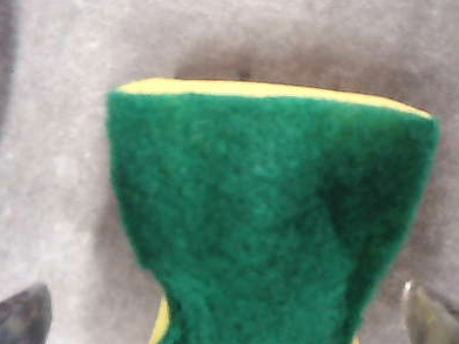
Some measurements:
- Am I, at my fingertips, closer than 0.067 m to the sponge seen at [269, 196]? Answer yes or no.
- yes
